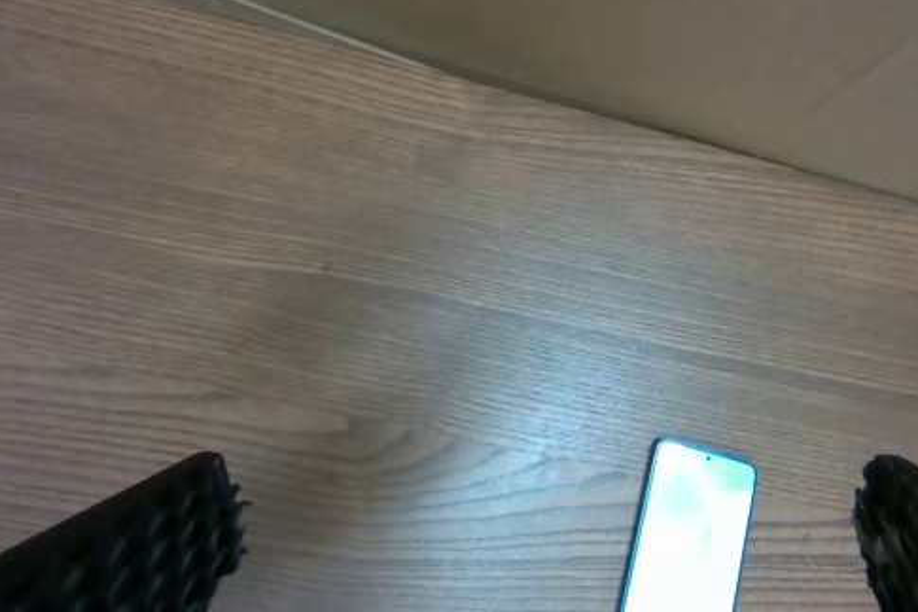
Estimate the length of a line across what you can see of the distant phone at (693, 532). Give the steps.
Actual size ≈ 7.9 cm
Edges: (636, 522), (748, 542)
Size in pixels = √((748 - 636)² + (542 - 522)²) = 114 px
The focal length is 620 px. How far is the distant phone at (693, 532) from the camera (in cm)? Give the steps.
Distance = focal length × actual size / size in pixels = 620 × 7.9 / 114 = 43.0 cm
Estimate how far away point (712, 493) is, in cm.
41.5
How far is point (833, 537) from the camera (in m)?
0.43
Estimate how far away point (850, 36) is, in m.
0.34
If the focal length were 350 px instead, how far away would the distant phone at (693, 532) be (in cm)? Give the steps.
Distance = focal length × actual size / size in pixels = 350 × 7.9 / 114 = 24.3 cm
